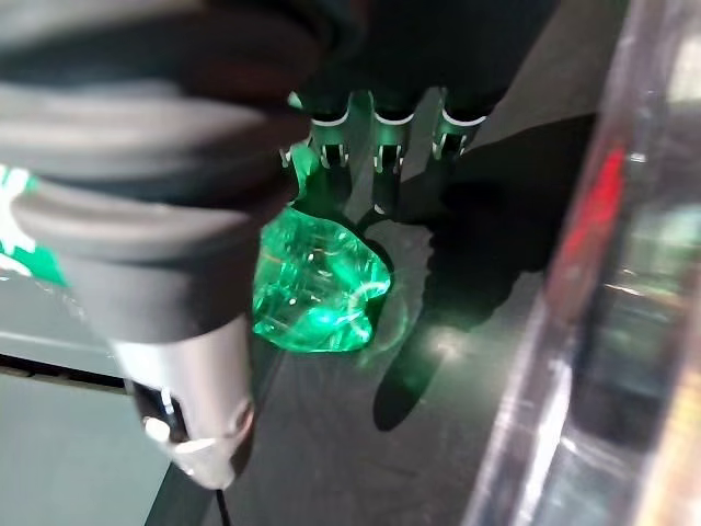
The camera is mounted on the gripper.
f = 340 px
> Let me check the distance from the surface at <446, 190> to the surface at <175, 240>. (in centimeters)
14.7 cm
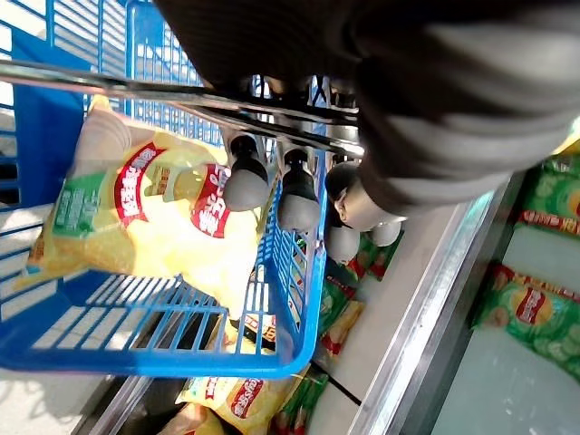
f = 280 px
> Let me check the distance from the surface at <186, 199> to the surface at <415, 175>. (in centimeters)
17.4 cm
